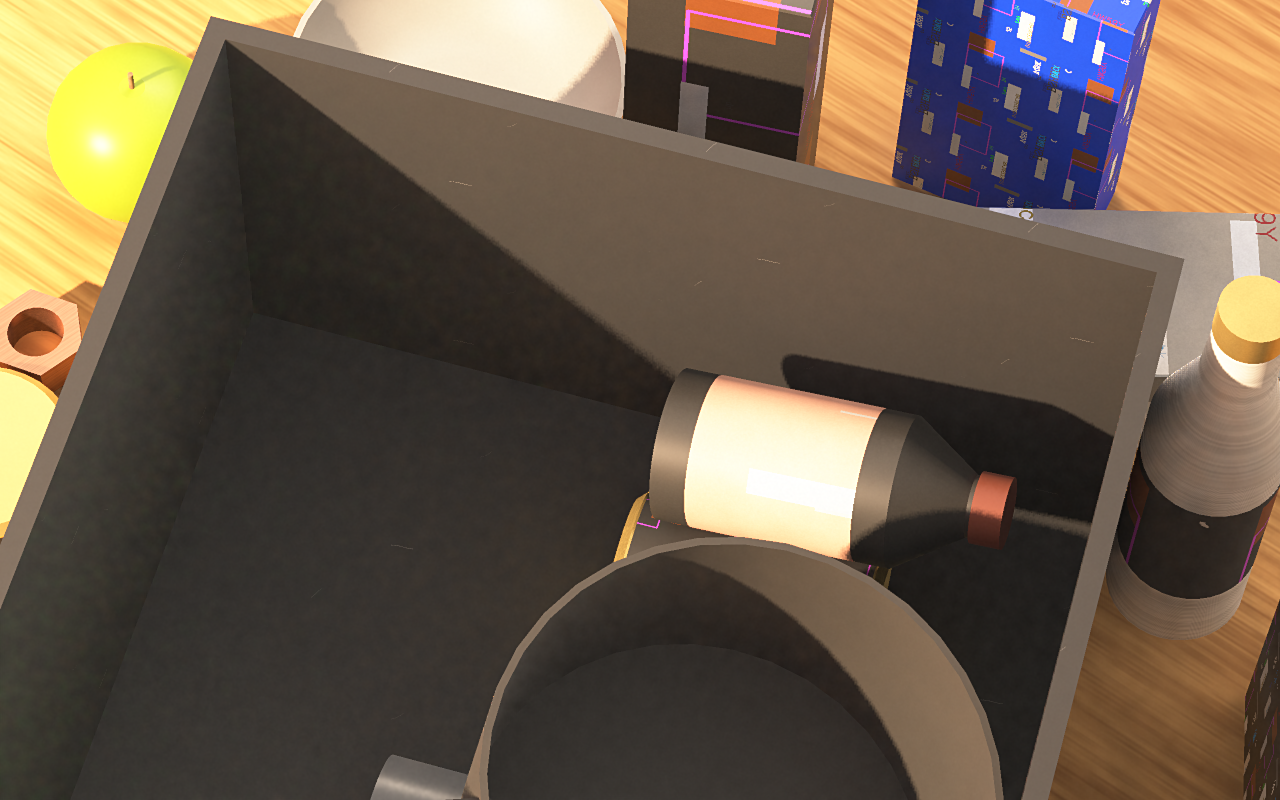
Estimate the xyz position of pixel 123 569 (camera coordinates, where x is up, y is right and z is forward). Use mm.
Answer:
(-70, -214, 1762)

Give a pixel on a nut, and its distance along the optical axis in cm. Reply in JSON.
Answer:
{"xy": [40, 318], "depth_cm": 187.6}

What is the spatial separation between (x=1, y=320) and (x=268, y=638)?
190 mm

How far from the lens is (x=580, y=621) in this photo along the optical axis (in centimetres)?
165.4

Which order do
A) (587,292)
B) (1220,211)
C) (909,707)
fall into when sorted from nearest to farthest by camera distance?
(909,707), (587,292), (1220,211)

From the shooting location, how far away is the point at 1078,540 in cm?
184.5

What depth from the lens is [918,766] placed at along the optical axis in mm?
1696

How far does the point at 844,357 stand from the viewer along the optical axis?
5.842ft

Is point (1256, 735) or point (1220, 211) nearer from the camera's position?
point (1256, 735)

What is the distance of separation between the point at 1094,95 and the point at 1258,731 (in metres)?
0.28

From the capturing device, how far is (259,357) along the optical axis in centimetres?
187.8

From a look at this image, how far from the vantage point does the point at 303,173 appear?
1773mm

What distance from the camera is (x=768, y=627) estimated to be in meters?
1.70

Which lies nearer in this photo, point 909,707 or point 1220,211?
point 909,707

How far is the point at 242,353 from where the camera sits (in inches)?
73.97

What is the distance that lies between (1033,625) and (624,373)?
0.21 m

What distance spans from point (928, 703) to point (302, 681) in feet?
0.96

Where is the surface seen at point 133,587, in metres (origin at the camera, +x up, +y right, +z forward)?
(-0.079, -0.213, 1.789)
